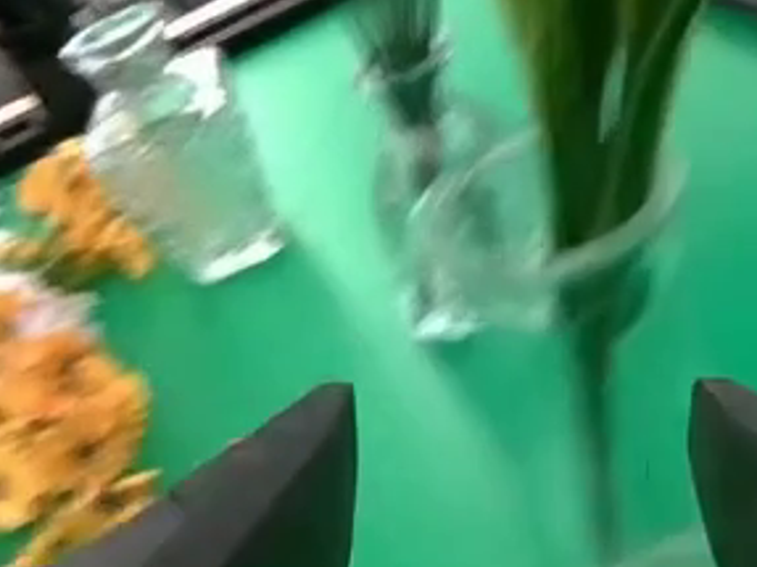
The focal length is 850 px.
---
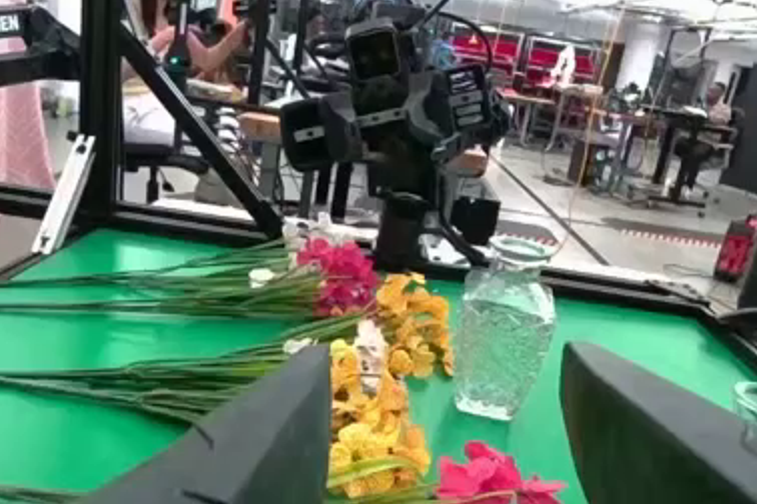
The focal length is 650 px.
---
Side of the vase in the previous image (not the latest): left.
